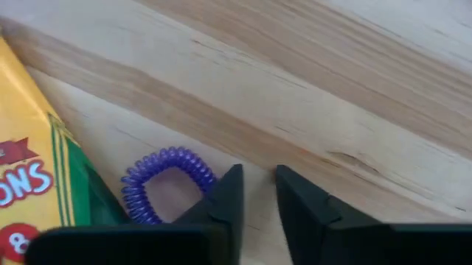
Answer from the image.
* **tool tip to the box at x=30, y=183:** 9.6 centimeters
